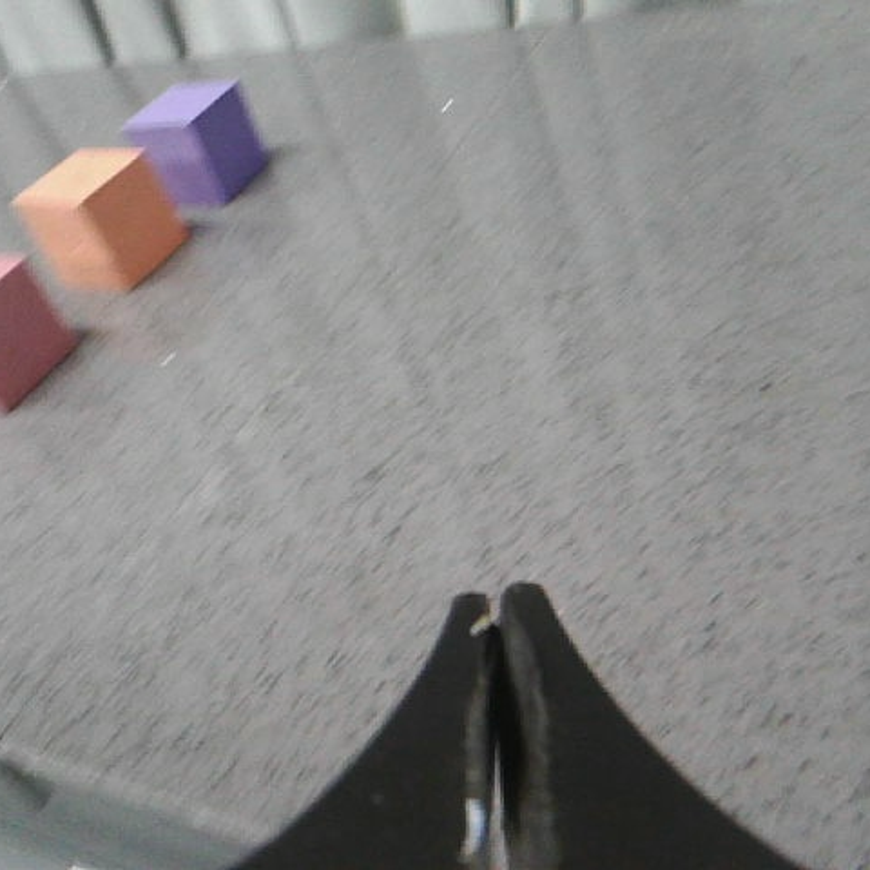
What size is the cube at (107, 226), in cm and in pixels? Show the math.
Physical size: about 8.8 cm
Opposite edges: (65, 160), (142, 279)
Size in pixels = sqrt((142 - 65)^2 + (279 - 160)^2) = 142 px
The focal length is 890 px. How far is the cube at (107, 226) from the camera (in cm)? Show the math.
Depth = focal length * physical size / size in pixels = 890 * 8.8 / 142 = 55.2 cm
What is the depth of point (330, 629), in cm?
32.8
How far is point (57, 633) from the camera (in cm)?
35.9
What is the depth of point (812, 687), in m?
0.270
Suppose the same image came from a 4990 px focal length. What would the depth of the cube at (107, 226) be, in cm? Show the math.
Depth = focal length * physical size / size in pixels = 4990 * 8.8 / 142 = 309.2 cm
